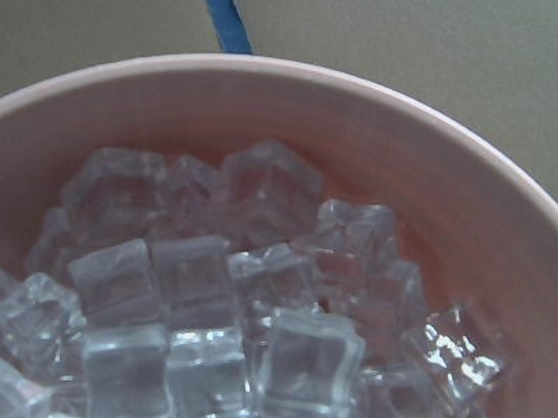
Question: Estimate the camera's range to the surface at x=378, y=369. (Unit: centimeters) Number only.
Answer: 18.4

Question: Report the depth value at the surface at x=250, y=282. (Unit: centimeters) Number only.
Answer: 18.1

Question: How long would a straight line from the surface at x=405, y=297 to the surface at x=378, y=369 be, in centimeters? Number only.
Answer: 2.4

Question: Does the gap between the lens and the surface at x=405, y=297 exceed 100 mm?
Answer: Yes.

